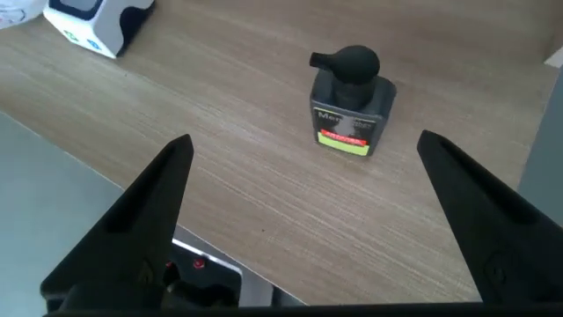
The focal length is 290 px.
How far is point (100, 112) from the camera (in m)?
0.39
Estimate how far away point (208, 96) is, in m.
0.37
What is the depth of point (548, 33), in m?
0.33
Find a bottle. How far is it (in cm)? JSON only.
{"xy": [353, 93], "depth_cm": 21.0}
